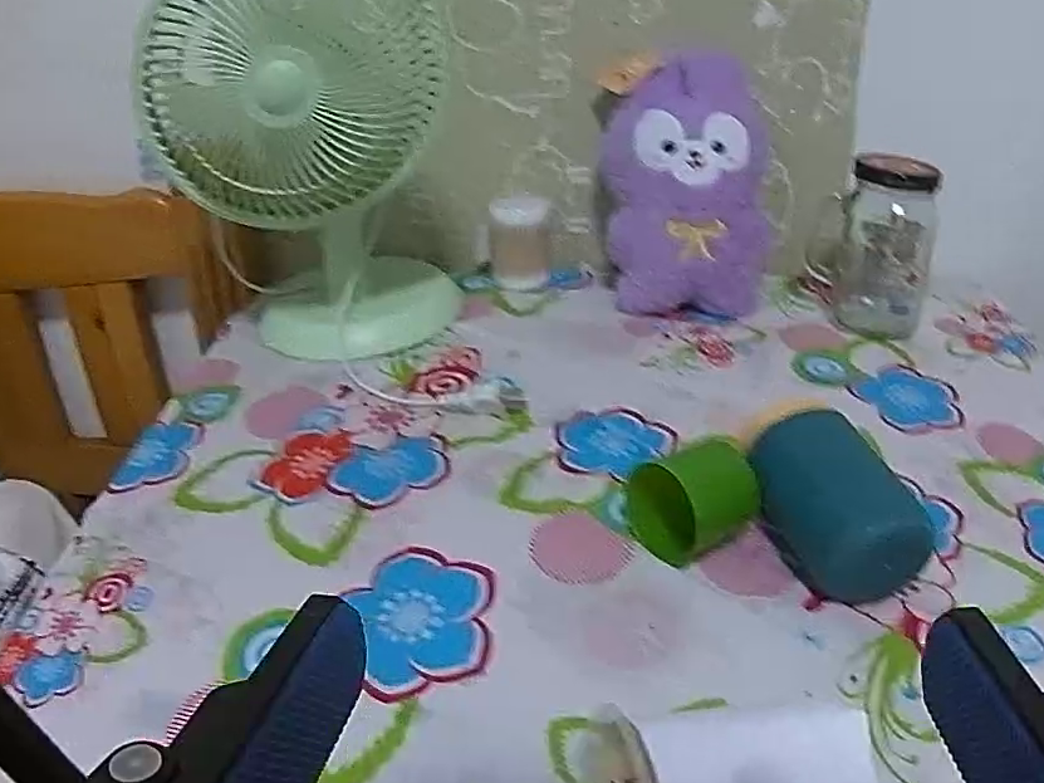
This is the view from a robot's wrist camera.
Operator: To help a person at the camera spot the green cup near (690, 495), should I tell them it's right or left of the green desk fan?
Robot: right
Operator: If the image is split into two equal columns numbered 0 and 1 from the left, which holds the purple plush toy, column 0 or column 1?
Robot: column 1
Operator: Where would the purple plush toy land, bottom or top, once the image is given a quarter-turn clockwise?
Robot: bottom
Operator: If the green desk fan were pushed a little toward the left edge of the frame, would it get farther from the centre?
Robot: yes
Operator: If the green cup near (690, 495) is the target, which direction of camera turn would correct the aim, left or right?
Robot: right
